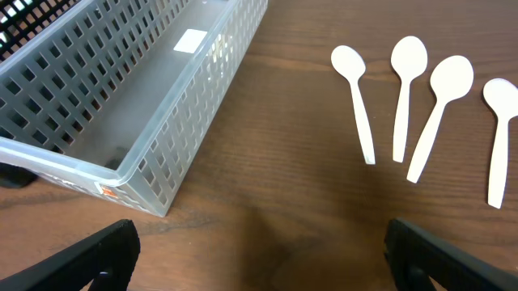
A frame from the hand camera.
* **the white plastic spoon located at (500, 91) side relative to gripper (left/right):** right
* **jaw tips to the white plastic spoon located at (500, 91) forward along the gripper's axis (centimetres):** 20.0
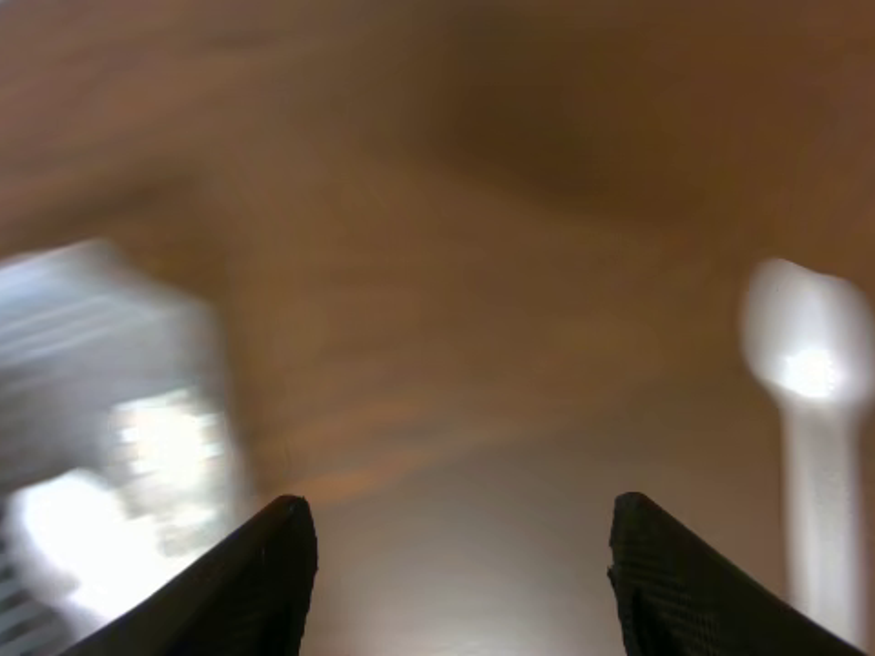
* **the spoon located at (812, 338) side relative to gripper (left/right):** right
* **jaw tips to the spoon located at (812, 338) forward along the gripper's axis (centimetres):** 16.7
